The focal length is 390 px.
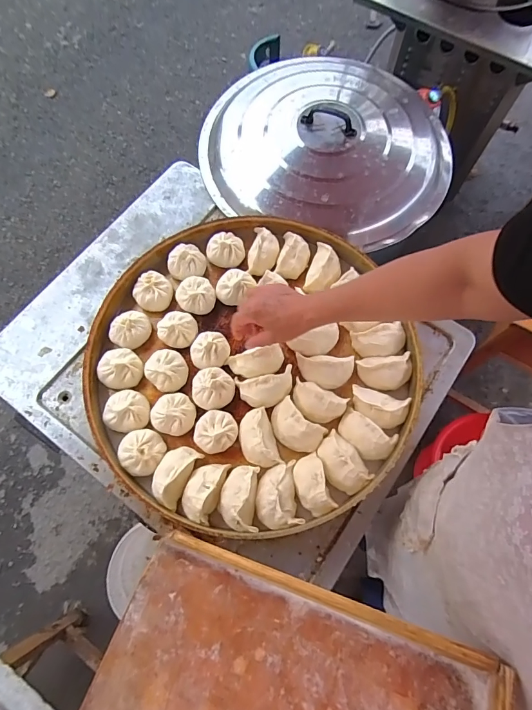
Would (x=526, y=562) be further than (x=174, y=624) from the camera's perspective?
No

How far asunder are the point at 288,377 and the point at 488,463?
0.34m

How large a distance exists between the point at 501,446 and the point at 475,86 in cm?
124.5

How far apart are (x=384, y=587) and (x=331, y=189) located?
767mm

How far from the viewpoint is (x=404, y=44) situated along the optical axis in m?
1.13

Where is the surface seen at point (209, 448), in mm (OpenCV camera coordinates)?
(-89, 148, 616)

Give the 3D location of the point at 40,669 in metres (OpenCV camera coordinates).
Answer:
(-0.584, 0.813, 1.010)

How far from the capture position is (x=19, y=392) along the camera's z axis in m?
0.70

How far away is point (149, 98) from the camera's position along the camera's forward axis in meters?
1.76

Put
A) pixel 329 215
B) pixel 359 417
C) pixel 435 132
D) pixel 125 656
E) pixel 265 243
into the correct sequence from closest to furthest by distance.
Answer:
pixel 125 656 < pixel 359 417 < pixel 265 243 < pixel 329 215 < pixel 435 132

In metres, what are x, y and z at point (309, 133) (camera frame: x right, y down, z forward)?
(0.092, -0.472, 0.830)

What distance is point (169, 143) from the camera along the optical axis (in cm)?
172.7

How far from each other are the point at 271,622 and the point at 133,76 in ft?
7.05

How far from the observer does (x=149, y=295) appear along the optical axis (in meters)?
0.69

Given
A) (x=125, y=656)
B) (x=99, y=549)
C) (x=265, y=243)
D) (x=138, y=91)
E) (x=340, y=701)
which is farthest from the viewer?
(x=138, y=91)

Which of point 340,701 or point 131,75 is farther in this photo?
point 131,75

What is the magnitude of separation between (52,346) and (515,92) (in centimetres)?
140.1

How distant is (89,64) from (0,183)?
0.72 metres

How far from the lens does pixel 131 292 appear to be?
70.8cm

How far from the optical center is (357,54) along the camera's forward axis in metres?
1.90

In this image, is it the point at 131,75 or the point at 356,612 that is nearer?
the point at 356,612

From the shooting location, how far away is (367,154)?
80.6cm

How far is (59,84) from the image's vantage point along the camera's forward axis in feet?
5.76
